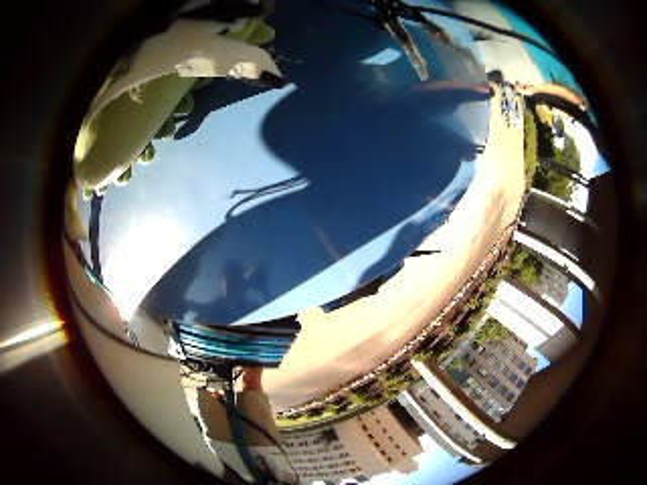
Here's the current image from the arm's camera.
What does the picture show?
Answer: It shows a sunlit outdoor scene through a round fisheye lens, with a shadowed blue surface in front of tan ground, plants and buildings.
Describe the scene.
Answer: A strongly curved wide-angle view shows a sunny outdoor place, with a smooth blue surface crossed by dark shadows in the middle. Tan ground, greenery and multi-storey buildings curve along the right and bottom. A pale yellow-green object with a bumpy edge is at the upper left, and teal bands are near the bottom.
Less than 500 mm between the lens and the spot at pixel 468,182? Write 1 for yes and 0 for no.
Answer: 1
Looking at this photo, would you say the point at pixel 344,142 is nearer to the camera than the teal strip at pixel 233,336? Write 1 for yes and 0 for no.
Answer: 1
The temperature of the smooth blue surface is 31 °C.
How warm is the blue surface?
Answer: The blue surface is at 31 °C.
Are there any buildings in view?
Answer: Yes, there are buildings.
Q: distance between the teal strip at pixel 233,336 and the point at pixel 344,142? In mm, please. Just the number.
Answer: 330
